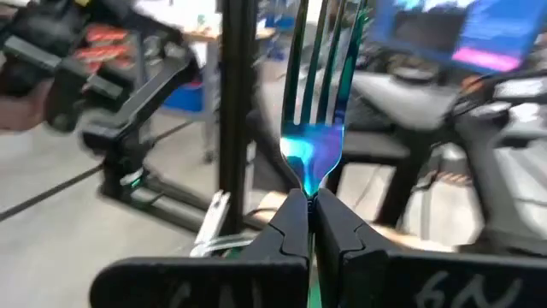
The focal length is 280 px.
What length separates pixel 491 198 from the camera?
0.36m

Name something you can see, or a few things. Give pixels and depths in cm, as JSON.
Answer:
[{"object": "blue-purple fork", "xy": [313, 149], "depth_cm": 10.9}]

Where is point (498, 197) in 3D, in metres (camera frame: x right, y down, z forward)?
(0.296, 0.056, 0.364)

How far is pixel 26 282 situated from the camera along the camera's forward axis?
3.744 feet

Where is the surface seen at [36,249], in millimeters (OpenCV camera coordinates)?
(-1127, 445, 1288)

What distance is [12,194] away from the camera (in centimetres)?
159.6

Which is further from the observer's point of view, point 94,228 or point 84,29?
point 94,228

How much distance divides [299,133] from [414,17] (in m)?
0.98

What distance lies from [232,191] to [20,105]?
27.1 centimetres

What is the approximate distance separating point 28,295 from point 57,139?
155.7 centimetres

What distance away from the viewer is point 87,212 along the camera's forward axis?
154.7 centimetres

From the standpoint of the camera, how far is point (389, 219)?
2.603 feet

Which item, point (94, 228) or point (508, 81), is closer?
point (508, 81)

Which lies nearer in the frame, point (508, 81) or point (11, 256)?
point (508, 81)

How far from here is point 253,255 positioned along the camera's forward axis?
5.9 cm

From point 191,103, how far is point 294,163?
208.2cm

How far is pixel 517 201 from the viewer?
0.36m

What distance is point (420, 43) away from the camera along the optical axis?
0.85 metres
